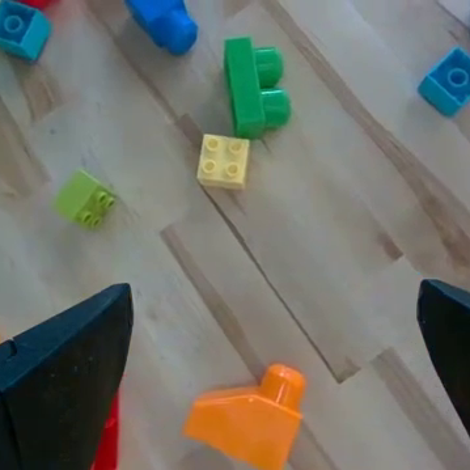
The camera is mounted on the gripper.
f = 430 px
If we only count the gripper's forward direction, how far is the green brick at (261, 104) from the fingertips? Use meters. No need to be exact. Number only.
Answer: 0.20
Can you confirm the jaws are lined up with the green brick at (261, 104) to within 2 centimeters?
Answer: No
